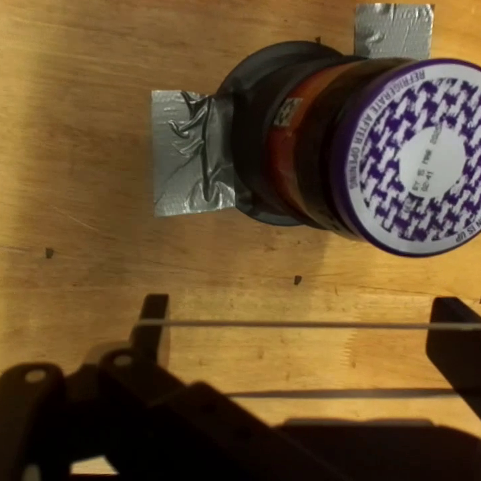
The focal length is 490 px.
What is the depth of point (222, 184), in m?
0.283
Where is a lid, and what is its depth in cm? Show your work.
Pixel: (424, 166)
Endpoints: (425, 60), (425, 256)
Span in pixels = 256 - 60 = 196 px
True span ≈ 6.2 cm
Depth = focal length × true span / span in pixels = 490 × 6.2 / 196 = 15.5 cm
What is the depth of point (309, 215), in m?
0.196
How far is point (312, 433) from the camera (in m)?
0.091
